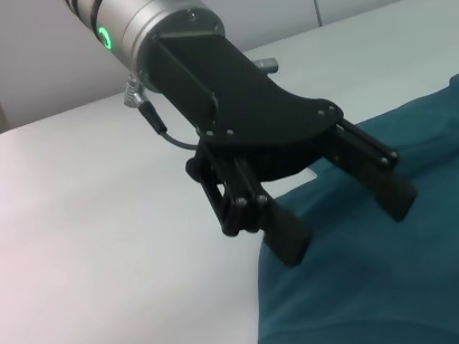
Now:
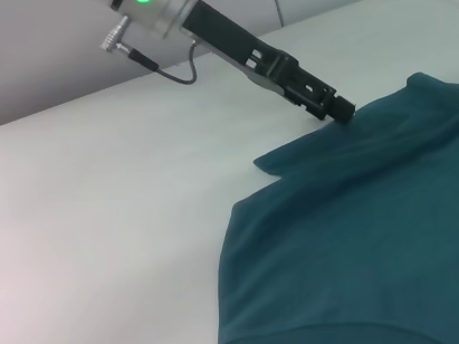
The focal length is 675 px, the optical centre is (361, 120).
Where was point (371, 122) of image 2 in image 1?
[409, 123]
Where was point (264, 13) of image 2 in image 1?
[301, 12]
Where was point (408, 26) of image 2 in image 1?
[446, 27]
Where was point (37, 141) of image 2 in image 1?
[83, 134]
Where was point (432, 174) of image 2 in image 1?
out of view
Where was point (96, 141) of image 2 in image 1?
[140, 136]
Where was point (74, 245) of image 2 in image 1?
[119, 236]
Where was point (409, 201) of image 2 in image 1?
[446, 203]
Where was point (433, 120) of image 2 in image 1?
out of view
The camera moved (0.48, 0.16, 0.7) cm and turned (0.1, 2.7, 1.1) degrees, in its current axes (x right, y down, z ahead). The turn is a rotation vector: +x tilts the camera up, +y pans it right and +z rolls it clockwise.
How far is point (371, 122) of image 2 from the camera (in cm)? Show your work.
Match in image 1: (409, 123)
Lens distortion: small
Corrected for the turn = (409, 123) rotated by (-0.1, -2.7, -1.1) degrees = (377, 124)
Disparity in x = 377 - 371 = 6 px, too small to triangulate
Depth by eye ≈ 58.6 cm
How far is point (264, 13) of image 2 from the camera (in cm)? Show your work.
Match in image 1: (301, 12)
Lens distortion: small
Corrected for the turn = (301, 12) rotated by (-0.1, -2.7, -1.1) degrees = (267, 14)
Disparity in x = 267 - 264 = 3 px, too small to triangulate
Depth by eye ≈ 87.6 cm
